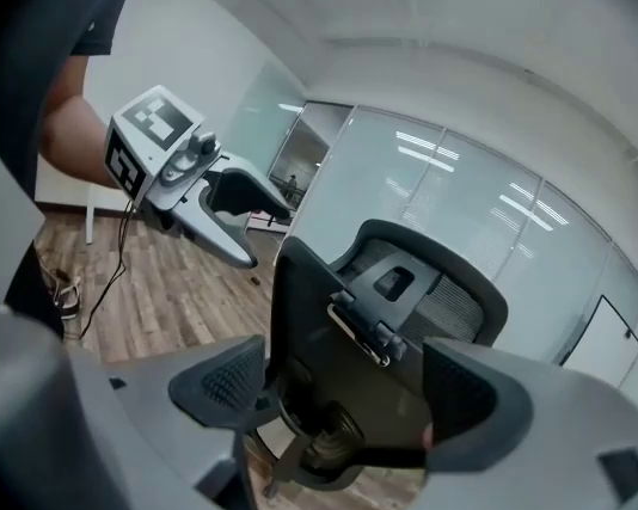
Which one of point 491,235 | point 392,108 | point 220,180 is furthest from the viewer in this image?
point 392,108

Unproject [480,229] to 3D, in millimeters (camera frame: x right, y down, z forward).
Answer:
(1256, -200, 1090)

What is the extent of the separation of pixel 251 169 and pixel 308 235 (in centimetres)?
181.6

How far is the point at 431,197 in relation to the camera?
1.300m

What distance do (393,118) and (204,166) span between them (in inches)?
78.26

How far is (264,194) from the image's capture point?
0.208 metres

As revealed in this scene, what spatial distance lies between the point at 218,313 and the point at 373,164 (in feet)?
6.017

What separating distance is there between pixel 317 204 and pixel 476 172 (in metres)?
1.554

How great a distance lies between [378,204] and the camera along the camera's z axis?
156.8 cm

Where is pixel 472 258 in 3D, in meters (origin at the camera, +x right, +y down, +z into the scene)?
(1.194, 0.027, 1.129)

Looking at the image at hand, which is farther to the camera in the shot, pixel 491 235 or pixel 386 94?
pixel 386 94

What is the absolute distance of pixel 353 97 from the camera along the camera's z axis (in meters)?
1.657

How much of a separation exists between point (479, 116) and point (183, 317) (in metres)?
2.796

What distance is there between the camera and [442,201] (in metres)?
1.253

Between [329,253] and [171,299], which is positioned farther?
[329,253]

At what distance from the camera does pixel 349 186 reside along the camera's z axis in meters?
1.729

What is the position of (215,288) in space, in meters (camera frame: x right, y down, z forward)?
(-0.843, 0.269, 1.365)

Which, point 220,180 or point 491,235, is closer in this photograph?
point 220,180

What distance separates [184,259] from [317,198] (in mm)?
1449

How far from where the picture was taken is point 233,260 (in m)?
0.133

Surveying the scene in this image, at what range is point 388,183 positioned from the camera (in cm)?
151.0

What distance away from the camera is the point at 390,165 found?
149.5 centimetres

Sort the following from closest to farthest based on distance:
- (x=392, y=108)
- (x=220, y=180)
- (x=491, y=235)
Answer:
1. (x=220, y=180)
2. (x=491, y=235)
3. (x=392, y=108)
